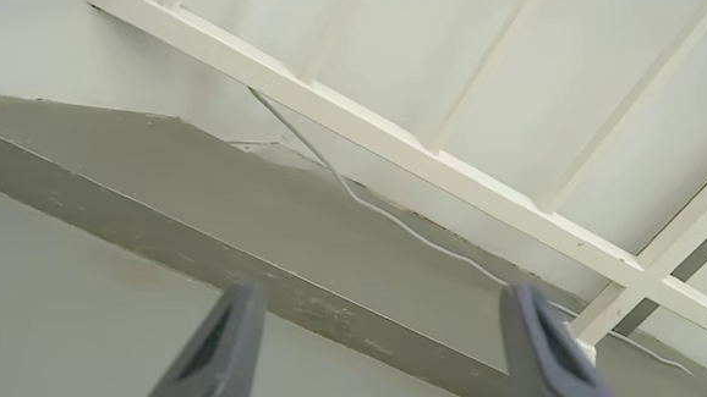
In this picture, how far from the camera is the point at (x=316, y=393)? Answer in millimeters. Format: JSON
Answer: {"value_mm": 717}
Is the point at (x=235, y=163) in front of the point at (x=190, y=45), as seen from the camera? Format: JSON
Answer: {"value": false}
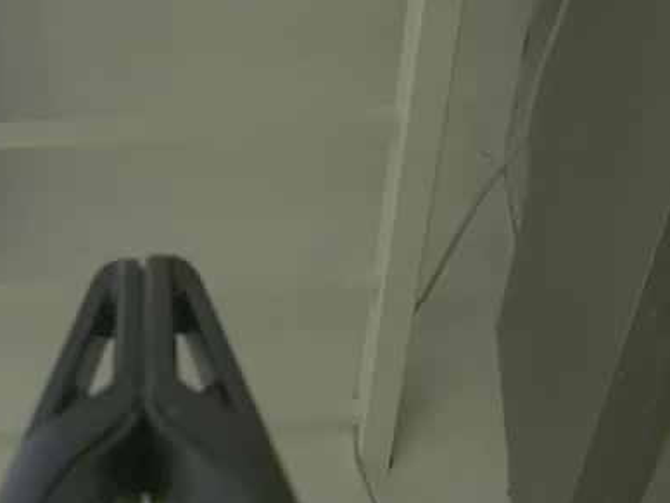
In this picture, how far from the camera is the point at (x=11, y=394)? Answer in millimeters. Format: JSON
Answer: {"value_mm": 1012}
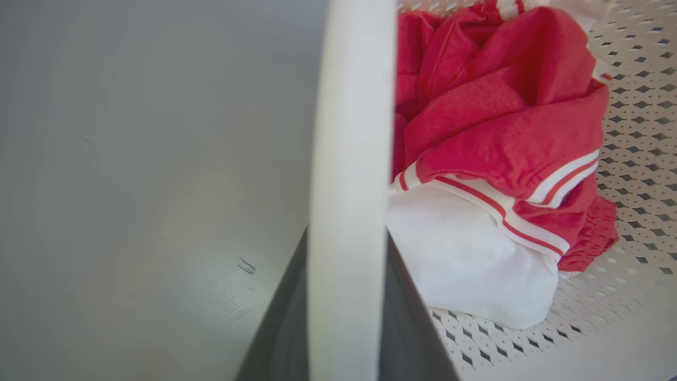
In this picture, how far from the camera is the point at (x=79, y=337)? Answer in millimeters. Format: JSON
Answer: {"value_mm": 250}
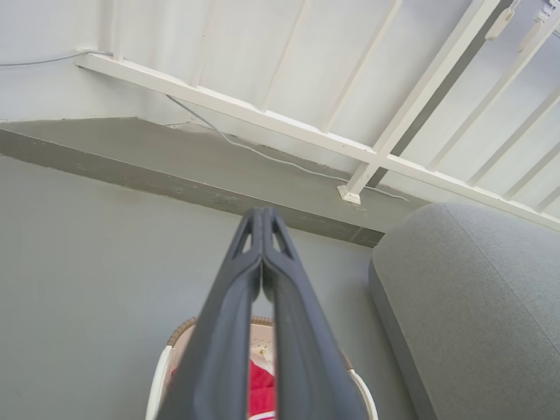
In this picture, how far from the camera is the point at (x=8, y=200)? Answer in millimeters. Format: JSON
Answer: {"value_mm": 527}
